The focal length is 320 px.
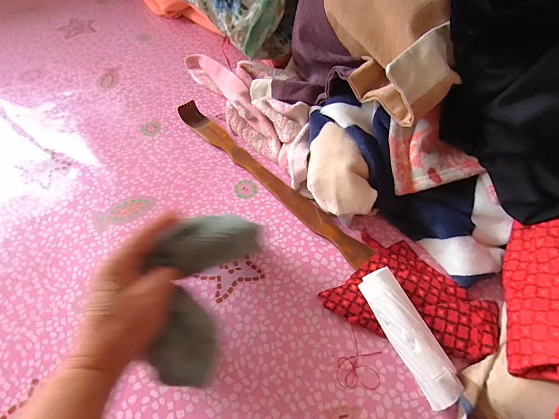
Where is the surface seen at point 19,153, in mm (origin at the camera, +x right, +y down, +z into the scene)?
(-390, -83, 474)

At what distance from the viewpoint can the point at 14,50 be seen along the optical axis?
2.024 ft

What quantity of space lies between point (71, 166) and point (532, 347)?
0.579 meters

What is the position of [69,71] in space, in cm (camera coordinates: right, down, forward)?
(-38.9, -25.5, 58.5)

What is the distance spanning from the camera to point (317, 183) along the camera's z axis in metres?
0.386

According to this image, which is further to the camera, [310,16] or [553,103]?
[310,16]

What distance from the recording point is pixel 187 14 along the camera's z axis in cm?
71.2

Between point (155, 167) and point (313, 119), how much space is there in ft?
0.787

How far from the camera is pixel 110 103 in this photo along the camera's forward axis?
1.773ft

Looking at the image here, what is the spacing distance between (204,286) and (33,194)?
0.283 m

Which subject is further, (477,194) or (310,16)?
(310,16)

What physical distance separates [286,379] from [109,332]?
0.595 ft

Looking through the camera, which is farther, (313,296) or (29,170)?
(29,170)

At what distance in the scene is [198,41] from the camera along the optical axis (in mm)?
660

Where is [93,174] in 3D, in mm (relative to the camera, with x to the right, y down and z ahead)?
(-266, -50, 452)

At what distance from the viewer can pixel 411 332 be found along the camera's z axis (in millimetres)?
308

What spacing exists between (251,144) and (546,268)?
387 millimetres

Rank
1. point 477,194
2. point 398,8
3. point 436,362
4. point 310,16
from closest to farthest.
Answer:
point 436,362 < point 398,8 < point 477,194 < point 310,16

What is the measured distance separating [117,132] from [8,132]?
0.171m

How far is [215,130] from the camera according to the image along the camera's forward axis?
504 mm

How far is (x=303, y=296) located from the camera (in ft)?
1.204

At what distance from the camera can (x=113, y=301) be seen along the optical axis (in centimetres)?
22.3

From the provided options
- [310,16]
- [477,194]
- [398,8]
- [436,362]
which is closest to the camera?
[436,362]
